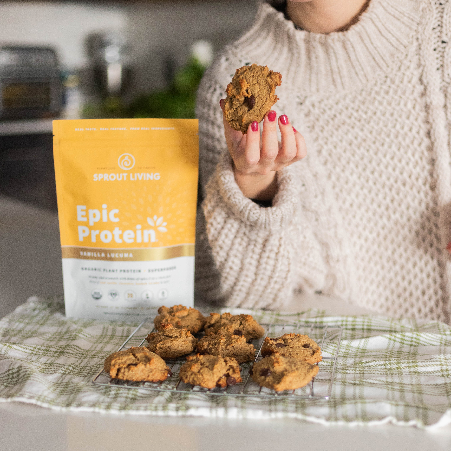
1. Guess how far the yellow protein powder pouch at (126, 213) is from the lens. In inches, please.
35.8 in or so.
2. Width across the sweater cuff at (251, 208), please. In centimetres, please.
Probably around 10.7 cm.
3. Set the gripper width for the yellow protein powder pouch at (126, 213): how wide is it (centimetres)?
17.3 cm or so.
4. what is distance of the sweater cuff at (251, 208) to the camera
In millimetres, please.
Approximately 909 mm.
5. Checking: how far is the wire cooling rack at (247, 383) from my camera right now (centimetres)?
About 76.5 cm.
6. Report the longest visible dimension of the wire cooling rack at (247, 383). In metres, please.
That's around 0.267 m.
